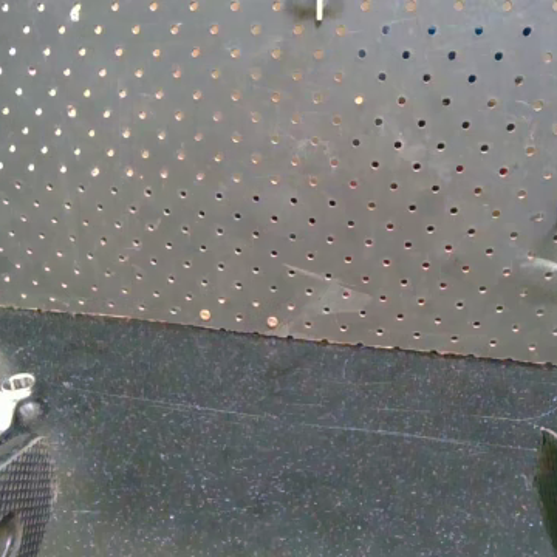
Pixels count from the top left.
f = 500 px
Prompt: Should the gripper move right or left so that it ends up closer to the wrench located at (11,395)? Format: JSON
Response: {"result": "left"}

Prompt: In the frame, is the pegboard located at (235,167) to the right or to the left of the wrench located at (11,395)? Format: JSON
Response: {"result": "right"}

Prompt: vertically in the picture, does the pegboard located at (235,167) go down or up to reach the wrench located at (11,395)? Format: JSON
Response: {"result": "down"}

Prompt: fingertips short of the wrench located at (11,395) after moving the gripper 37 cm forward? Format: JSON
Response: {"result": false}

Prompt: moving the gripper 40 cm forward: do the fingertips end up past the pegboard located at (235,167)? Format: JSON
Response: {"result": true}

